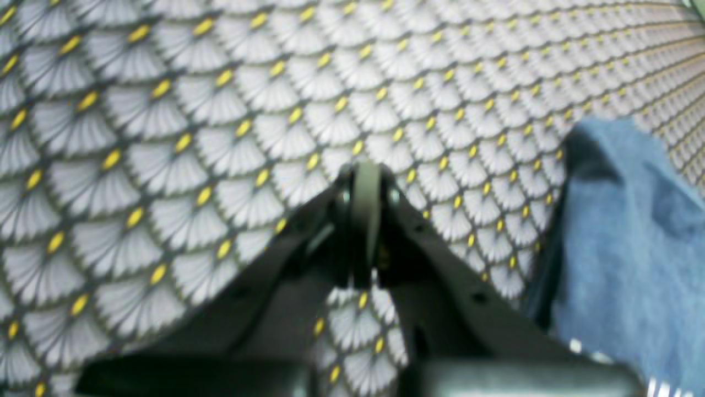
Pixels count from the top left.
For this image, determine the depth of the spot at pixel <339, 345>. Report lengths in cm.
approximately 15.2 cm
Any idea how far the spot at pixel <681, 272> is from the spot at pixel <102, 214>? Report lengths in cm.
approximately 40.4 cm
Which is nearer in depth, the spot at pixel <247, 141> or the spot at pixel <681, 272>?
the spot at pixel <247, 141>
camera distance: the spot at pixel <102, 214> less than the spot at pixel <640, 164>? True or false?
true
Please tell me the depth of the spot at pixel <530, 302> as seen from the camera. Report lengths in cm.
approximately 20.1 cm
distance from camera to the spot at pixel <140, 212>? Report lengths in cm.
approximately 13.2 cm
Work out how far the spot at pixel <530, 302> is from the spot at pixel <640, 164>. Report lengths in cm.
approximately 16.6 cm
